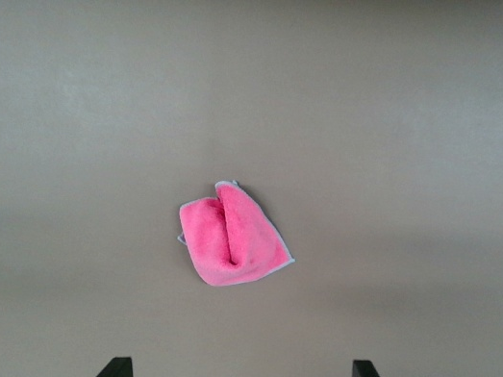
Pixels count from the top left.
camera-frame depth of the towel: 0.49 m.
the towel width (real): 0.12 m.
